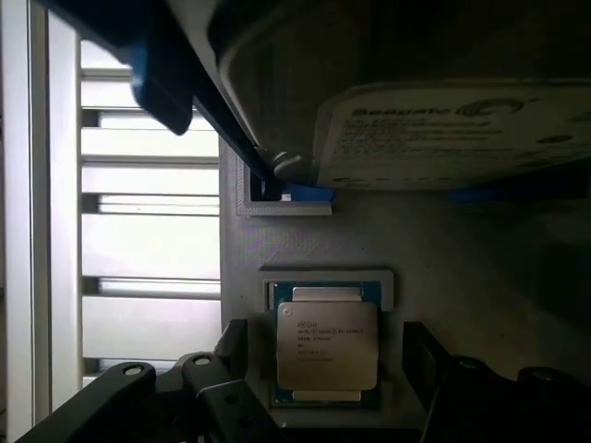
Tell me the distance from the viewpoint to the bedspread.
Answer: This photo doesn't show any bedspread.
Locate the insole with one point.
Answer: I can't tell, because I don't see any insole.
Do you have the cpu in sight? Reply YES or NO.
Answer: YES
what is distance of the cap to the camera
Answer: I don't see any cap in this image.
